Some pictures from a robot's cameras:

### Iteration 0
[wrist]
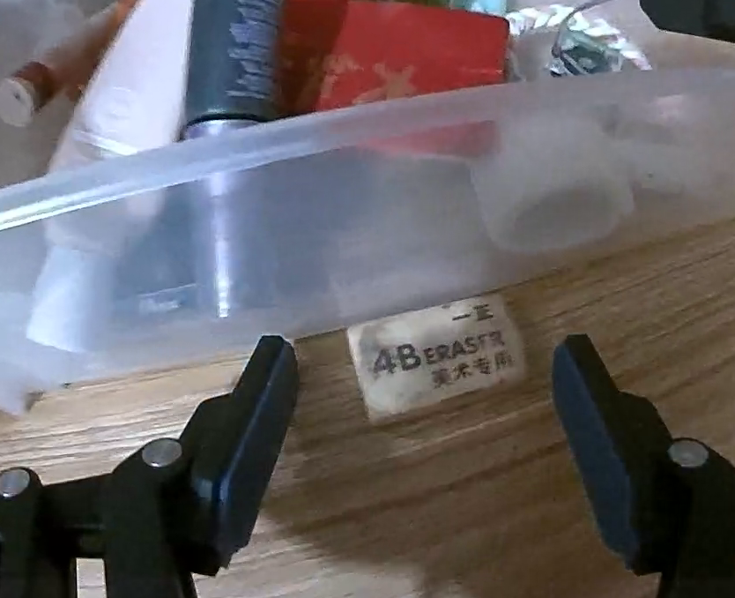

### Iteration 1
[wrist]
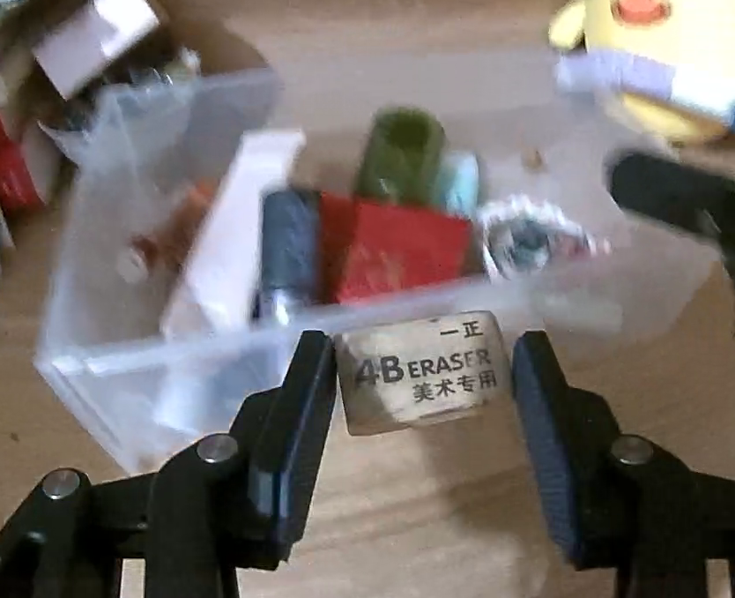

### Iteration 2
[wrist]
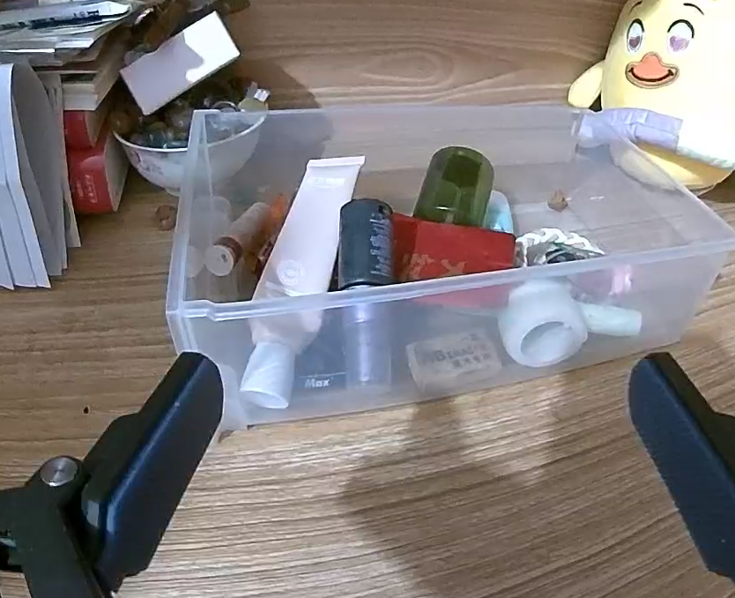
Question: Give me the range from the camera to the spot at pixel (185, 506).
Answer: 0.197 meters

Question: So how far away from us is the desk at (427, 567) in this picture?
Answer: 0.184 meters

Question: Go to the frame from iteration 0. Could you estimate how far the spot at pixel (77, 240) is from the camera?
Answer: 0.074 meters

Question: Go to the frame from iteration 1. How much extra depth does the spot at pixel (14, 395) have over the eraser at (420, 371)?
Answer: 0.080 meters

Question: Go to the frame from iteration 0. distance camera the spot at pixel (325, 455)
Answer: 0.124 meters

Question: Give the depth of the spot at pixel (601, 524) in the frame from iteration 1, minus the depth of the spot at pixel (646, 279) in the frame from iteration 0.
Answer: -0.078 meters

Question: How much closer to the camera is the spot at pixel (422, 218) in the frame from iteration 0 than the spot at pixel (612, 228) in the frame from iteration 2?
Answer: 0.221 meters

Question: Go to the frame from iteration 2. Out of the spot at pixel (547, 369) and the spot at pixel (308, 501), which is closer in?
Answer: the spot at pixel (308, 501)

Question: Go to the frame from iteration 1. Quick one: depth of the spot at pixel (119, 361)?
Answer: 0.143 meters

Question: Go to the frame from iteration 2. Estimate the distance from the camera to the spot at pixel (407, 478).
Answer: 0.213 meters

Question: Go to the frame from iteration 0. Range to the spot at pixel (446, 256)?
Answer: 0.118 meters

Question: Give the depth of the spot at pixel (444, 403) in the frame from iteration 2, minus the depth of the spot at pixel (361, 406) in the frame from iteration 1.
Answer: 0.115 meters

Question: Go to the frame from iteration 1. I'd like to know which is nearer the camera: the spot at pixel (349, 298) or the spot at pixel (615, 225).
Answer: the spot at pixel (349, 298)

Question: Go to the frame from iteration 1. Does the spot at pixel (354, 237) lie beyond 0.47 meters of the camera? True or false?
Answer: false

